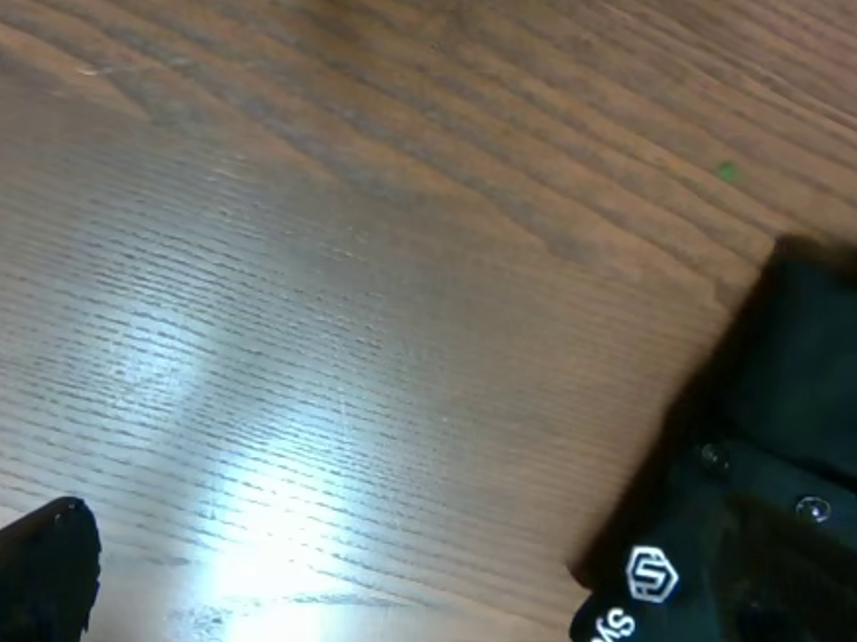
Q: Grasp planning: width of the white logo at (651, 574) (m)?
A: The white logo at (651, 574): about 0.020 m.
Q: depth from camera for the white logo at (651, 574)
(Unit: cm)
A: Roughly 27.3 cm.
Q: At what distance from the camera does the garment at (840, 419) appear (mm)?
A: The depth is 258 mm.
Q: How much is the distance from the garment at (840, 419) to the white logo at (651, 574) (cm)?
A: That's roughly 10.0 cm.
